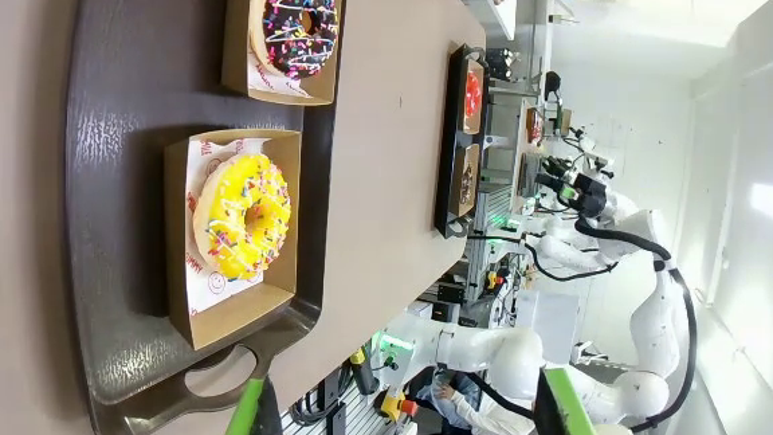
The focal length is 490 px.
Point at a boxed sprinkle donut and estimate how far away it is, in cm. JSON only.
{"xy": [282, 32], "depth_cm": 33.7}
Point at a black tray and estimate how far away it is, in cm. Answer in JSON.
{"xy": [144, 91], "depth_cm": 27.0}
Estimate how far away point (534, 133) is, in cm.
281.9
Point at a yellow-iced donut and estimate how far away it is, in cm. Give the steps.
Location: (243, 210)
Edge pixels: (242, 156), (242, 278)
Size in the image = 278 − 156 = 122 px
True size ≈ 8.8 cm
Distance from the camera = focal length × true size ÷ size in the image = 490 × 8.8 ÷ 122 = 35.3 cm
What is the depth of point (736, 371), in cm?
305.3
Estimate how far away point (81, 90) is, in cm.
22.6
